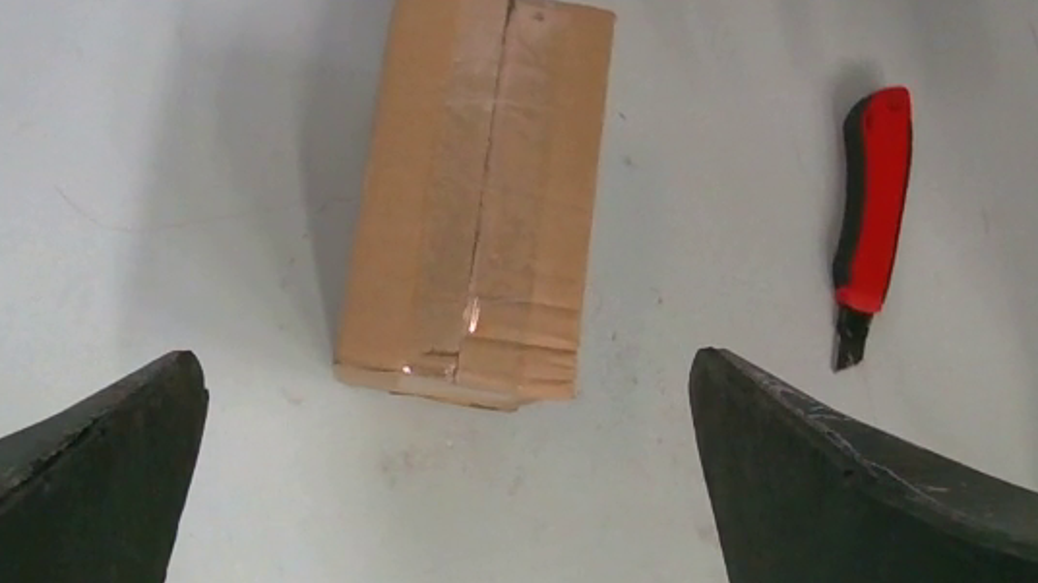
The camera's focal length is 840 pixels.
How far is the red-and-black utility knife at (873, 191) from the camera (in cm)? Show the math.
Real size ≈ 16.6 cm
Endpoints: (859, 361), (882, 91)
Apparent size = √((882 − 859)² + (361 − 91)²) = 271 px
Distance from the camera = focal length × real size ÷ apparent size = 840 × 16.6 ÷ 271 = 51.5 cm
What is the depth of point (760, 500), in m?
0.115
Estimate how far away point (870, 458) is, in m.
0.093
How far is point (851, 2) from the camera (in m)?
0.545
